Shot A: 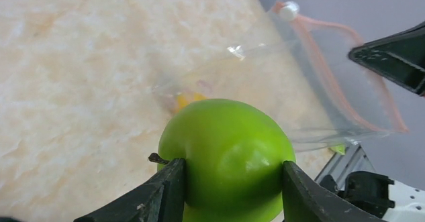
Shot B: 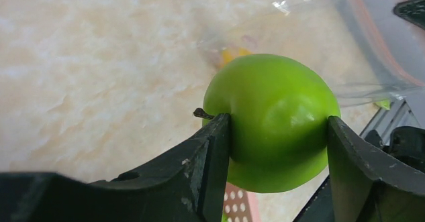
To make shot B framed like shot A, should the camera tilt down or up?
up
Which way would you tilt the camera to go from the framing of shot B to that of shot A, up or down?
up
